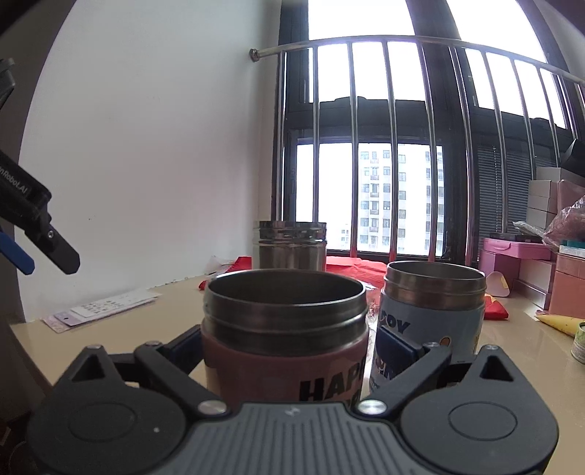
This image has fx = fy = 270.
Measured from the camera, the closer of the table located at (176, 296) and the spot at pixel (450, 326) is the spot at pixel (450, 326).
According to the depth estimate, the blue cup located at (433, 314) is 5.9 in from the camera.
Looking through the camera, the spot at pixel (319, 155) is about 34.4 in away.
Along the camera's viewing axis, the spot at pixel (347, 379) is 3.7 in out.
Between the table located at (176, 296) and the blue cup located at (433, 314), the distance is 19.7 in.
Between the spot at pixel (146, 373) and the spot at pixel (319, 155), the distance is 35.8 in.
